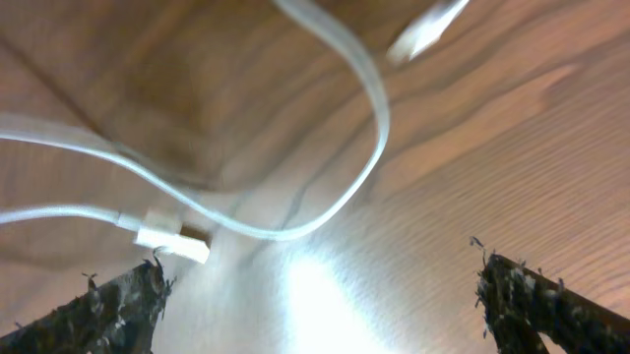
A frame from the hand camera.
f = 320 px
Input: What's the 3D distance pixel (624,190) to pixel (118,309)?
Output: 27.8 centimetres
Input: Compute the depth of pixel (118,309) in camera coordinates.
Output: 7.6 centimetres
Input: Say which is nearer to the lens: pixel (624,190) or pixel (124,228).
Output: Pixel (124,228)
